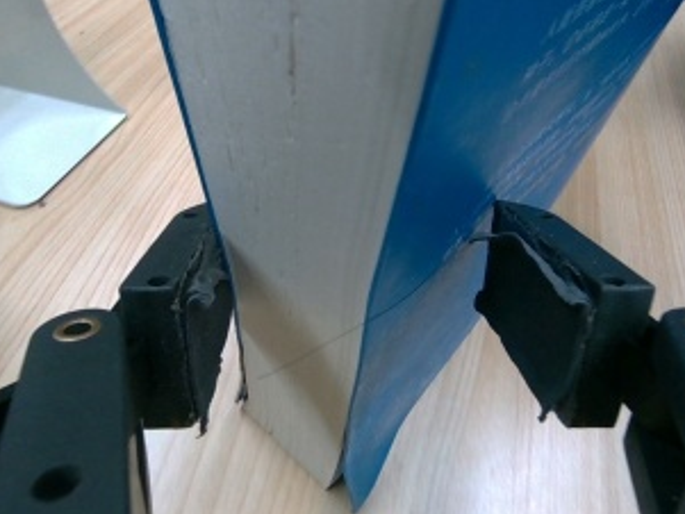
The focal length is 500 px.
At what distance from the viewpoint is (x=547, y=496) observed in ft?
0.53

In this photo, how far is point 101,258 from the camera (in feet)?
0.72

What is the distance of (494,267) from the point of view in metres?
0.10

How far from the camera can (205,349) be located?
8.6 centimetres

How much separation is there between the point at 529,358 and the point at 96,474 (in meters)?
0.07

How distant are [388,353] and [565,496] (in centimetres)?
9.6

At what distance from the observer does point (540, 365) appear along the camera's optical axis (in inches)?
3.45

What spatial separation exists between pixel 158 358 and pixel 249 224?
2.6cm

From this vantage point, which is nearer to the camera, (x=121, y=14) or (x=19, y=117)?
(x=19, y=117)

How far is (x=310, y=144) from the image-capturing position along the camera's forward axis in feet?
0.20

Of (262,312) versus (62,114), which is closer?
(262,312)

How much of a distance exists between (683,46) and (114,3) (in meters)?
0.43

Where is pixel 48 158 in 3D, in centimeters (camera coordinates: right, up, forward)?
(-15.9, 5.3, 26.0)

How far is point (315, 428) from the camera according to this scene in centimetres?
13.7

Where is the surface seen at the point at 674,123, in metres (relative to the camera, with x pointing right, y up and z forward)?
(0.194, 0.078, 0.291)

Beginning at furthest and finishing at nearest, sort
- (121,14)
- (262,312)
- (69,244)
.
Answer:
(121,14), (69,244), (262,312)

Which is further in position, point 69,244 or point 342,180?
point 69,244

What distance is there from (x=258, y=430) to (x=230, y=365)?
0.092ft

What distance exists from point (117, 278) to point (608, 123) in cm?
27.7

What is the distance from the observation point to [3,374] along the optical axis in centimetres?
18.3

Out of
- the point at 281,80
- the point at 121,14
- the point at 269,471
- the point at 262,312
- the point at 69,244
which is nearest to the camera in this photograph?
the point at 281,80

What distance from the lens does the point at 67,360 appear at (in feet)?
0.20

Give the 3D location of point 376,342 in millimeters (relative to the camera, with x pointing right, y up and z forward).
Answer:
(7, -17, 100)
